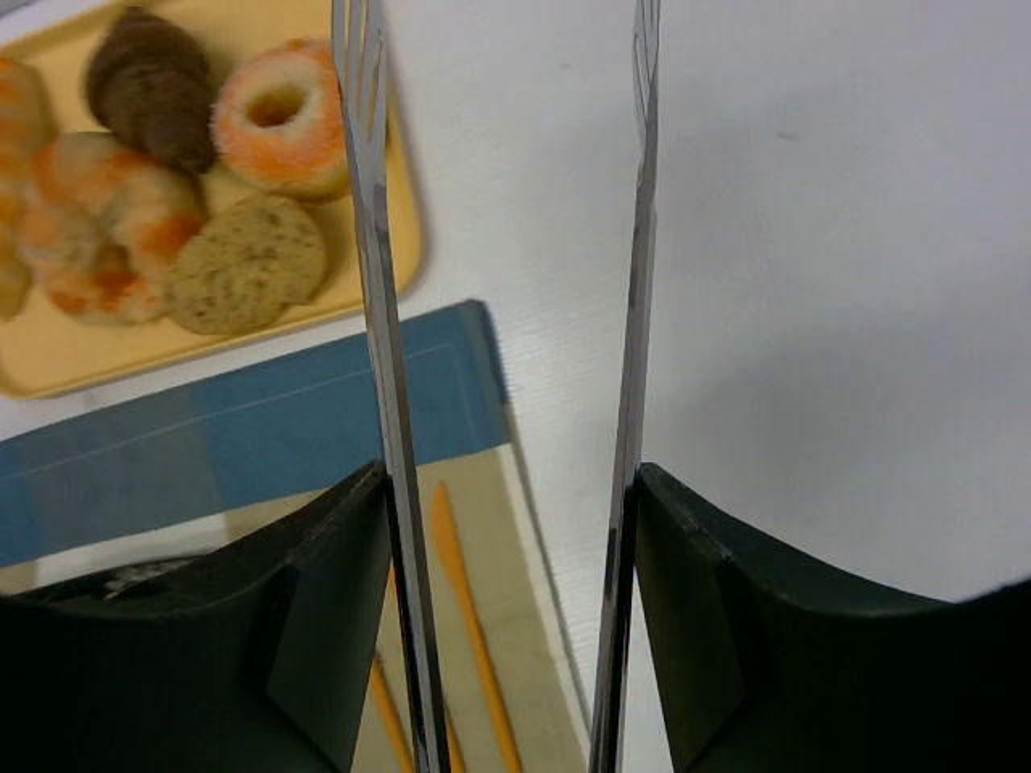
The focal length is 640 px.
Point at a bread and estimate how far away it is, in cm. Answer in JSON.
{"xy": [250, 266], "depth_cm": 34.5}
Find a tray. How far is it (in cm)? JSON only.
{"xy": [161, 347], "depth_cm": 38.6}
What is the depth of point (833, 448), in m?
0.32
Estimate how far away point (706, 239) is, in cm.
32.7
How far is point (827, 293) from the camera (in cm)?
31.6
